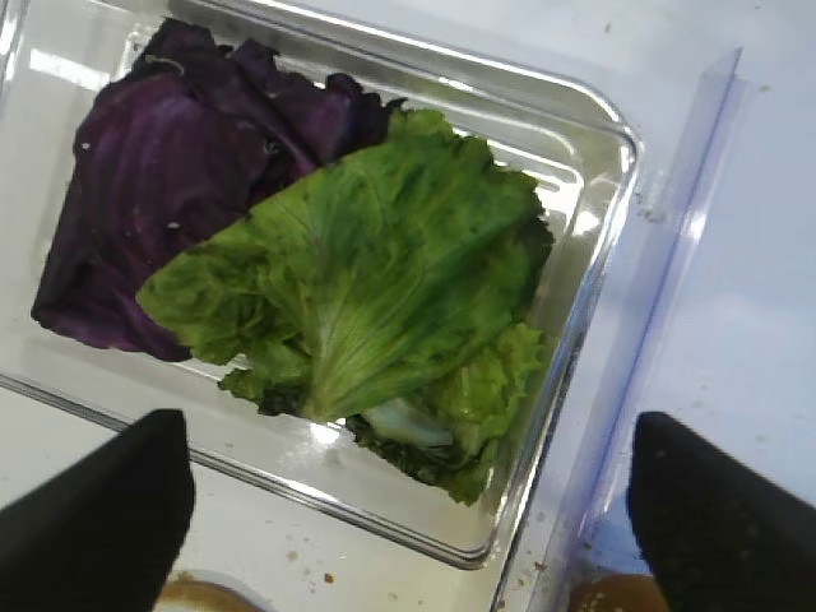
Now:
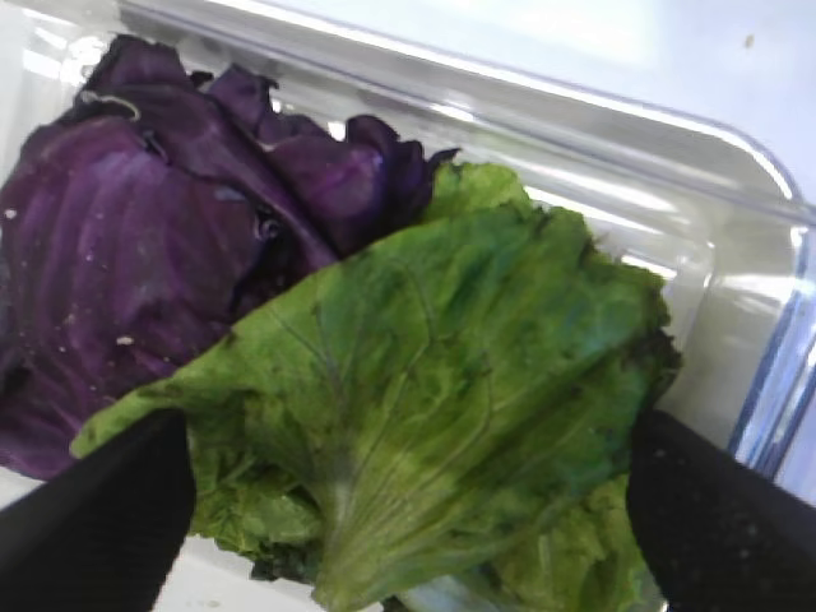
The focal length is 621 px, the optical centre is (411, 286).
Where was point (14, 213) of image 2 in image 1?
[88, 145]
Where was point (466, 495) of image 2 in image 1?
[409, 333]
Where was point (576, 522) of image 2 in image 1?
[488, 359]
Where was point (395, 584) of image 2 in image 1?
[362, 401]
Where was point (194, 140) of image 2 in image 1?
[222, 89]
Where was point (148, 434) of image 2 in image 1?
on the gripper
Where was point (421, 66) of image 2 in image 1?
[380, 44]
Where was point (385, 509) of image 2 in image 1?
[354, 345]
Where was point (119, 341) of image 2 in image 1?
[169, 225]
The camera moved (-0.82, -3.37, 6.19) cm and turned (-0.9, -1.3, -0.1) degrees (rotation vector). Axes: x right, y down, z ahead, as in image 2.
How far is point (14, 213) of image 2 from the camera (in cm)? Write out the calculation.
In image 1: (88, 145)
Lens distortion: small
Corrected for the turn = (88, 145) rotated by (0.9, 1.3, 0.1) degrees = (105, 136)
Parallax in x = 105 - 14 = 91 px
Pixels from centre = 105 - 411 = -306 px
Depth = (focal length * move right - pixels from centre * move ahead) / parallax = (621 * (-0.82) - (-306) * 6.19) / 91 = (-509.22 - (-1894.14)) / 91 = 1384.92 / 91 = 15.2 cm
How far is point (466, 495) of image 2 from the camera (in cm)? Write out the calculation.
In image 1: (409, 333)
Lens distortion: small
Corrected for the turn = (409, 333) rotated by (0.9, 1.3, 0.1) degrees = (423, 323)
Parallax in y = 323 - 495 = -172 px
Pixels from centre = 323 - 286 = 37 px
Depth = (focal length * move down - pixels from centre * move ahead) / parallax = (621 * (-3.37) - 37 * 6.19) / (-172) = (-2092.77 - 229.03) / (-172) = -2321.8 / (-172) = 13.5 cm
